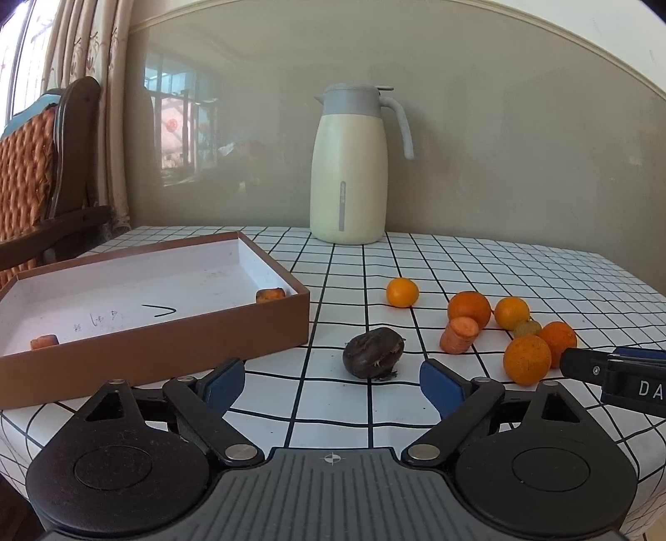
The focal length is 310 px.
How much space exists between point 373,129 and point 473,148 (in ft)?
0.813

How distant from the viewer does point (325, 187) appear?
0.480 m

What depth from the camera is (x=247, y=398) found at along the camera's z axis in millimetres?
191

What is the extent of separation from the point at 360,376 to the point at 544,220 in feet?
2.090

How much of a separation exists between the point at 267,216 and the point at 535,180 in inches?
23.67

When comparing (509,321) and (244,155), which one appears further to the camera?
(244,155)

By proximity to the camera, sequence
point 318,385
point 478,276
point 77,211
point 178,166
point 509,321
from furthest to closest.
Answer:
1. point 178,166
2. point 77,211
3. point 478,276
4. point 509,321
5. point 318,385

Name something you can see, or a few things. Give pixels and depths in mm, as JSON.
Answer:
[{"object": "brown box", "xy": [167, 333], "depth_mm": 185}]

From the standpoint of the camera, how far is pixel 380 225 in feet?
1.714

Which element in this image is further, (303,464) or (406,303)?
(406,303)

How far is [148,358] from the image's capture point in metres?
0.184

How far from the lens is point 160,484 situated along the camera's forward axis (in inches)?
1.76

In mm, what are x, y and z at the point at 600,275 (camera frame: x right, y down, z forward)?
(508, -23, 429)

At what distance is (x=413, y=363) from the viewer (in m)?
0.231

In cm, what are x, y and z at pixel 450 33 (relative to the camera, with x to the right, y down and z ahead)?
(24.5, -52.8, 45.0)

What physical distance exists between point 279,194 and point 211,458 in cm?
61.3

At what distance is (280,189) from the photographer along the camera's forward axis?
61.8cm

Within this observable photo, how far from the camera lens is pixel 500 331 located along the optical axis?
27.3 cm
